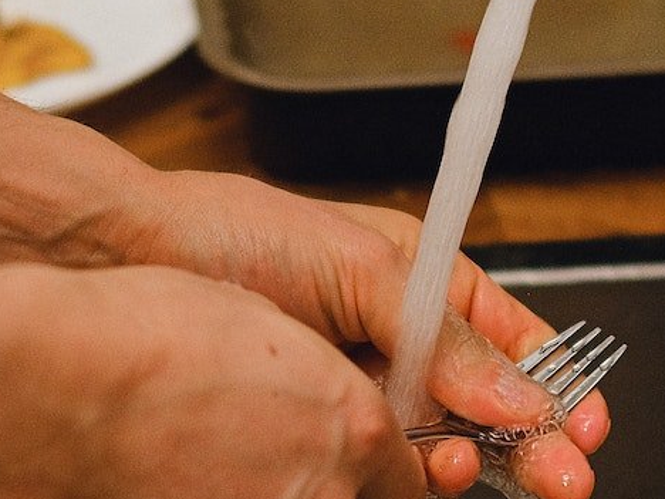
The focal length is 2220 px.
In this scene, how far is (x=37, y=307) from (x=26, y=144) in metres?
0.26

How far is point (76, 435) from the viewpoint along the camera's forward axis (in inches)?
25.0

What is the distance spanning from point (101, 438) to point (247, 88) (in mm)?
513

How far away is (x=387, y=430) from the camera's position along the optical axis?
2.39ft

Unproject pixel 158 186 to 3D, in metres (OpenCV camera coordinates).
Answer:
(-0.07, -0.02, 0.88)

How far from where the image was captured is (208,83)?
1323mm

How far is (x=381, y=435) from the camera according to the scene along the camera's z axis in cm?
73

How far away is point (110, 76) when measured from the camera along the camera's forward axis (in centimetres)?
129

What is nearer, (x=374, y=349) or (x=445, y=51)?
(x=374, y=349)

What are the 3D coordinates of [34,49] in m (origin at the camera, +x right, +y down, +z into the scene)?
(-0.18, -0.12, 1.33)

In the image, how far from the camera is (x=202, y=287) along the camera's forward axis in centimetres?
70

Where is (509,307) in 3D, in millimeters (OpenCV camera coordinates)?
(74, 25, 932)

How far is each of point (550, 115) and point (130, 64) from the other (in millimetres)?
289

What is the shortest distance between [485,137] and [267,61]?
0.58 metres

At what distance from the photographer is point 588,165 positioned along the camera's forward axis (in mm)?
1188

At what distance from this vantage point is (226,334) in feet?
2.24

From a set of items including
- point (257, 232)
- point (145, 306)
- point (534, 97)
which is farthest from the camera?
point (534, 97)

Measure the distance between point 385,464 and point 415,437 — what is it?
119 mm

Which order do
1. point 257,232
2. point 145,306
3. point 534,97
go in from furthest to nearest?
1. point 534,97
2. point 257,232
3. point 145,306

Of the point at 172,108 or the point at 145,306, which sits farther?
the point at 172,108

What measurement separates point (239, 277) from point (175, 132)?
379 mm

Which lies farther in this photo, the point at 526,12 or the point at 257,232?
the point at 257,232

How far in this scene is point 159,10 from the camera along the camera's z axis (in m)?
1.41
